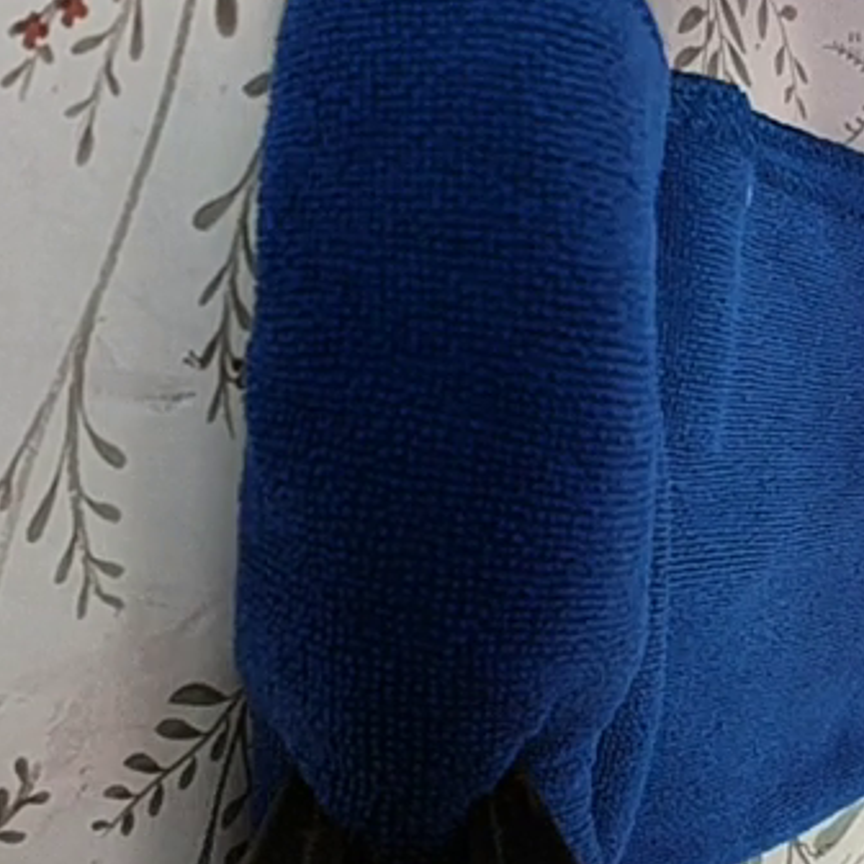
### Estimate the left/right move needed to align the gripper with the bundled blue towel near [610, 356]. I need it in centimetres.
right 1.8 centimetres

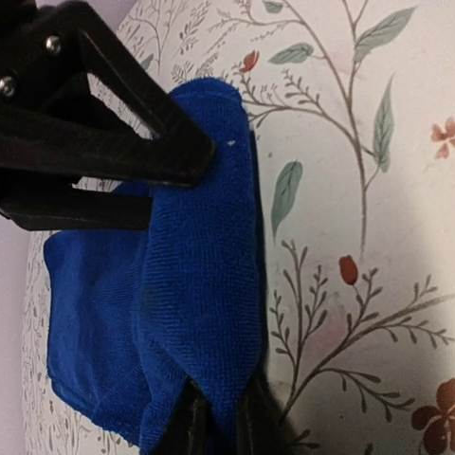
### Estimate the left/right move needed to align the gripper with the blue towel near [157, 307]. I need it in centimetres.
left 1.8 centimetres

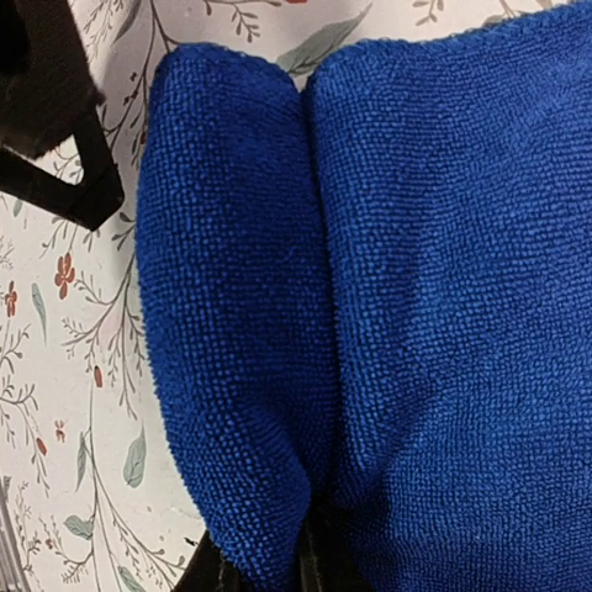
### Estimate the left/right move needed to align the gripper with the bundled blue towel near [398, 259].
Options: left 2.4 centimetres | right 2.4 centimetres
right 2.4 centimetres

